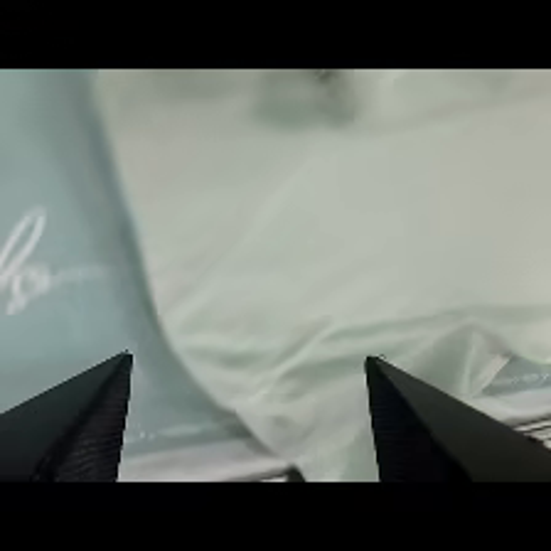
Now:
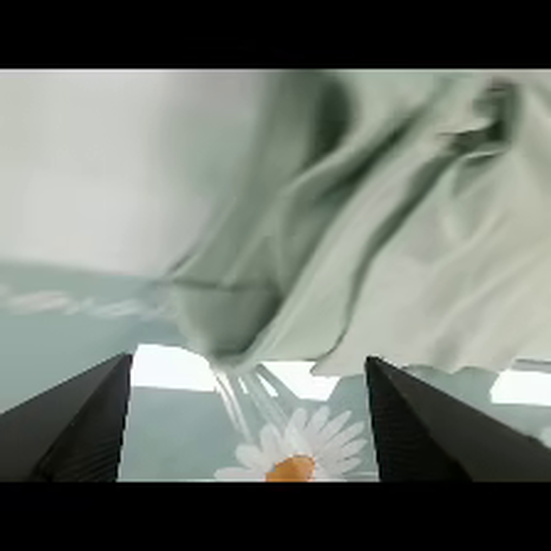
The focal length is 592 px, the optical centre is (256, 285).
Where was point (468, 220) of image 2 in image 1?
out of view
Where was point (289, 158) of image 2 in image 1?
out of view
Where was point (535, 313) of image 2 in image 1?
out of view
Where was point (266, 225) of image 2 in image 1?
out of view
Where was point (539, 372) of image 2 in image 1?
out of view
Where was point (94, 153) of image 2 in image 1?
out of view
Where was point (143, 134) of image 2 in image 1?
out of view
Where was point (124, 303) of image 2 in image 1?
out of view
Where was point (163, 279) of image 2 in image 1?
out of view
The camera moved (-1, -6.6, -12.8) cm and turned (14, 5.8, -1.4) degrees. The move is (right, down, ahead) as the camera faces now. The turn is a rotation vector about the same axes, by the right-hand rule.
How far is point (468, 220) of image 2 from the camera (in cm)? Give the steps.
In image 1: out of view, so can't triangulate
Depth by eye ≈ 34.1 cm
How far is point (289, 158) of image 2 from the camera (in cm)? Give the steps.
In image 1: out of view, so can't triangulate
Depth by eye ≈ 26.3 cm
